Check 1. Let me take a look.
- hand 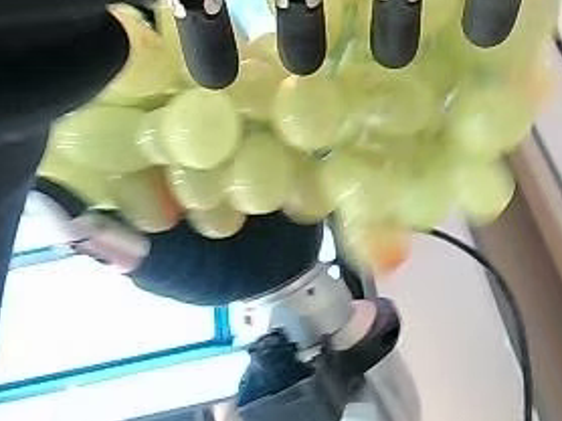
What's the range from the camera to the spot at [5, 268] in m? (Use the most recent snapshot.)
0.080 m
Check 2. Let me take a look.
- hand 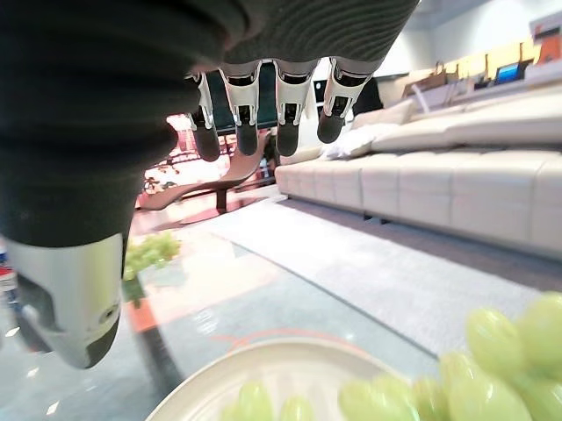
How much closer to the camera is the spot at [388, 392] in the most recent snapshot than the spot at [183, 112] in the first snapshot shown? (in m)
0.053 m
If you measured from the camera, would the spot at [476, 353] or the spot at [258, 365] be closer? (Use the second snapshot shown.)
the spot at [476, 353]
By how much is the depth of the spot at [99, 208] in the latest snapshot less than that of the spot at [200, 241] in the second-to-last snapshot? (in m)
0.201 m
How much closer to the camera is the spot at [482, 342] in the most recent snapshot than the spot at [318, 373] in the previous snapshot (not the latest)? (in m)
0.072 m
